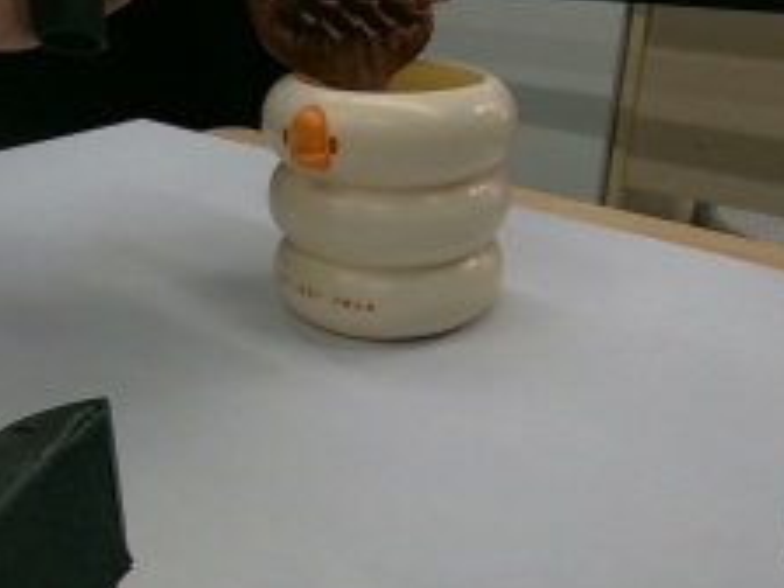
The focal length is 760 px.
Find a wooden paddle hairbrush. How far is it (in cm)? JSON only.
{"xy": [341, 12], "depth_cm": 29.8}
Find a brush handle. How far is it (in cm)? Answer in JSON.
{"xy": [68, 15], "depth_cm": 27.6}
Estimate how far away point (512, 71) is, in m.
1.496
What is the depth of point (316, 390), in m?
0.290
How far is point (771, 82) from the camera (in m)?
1.259
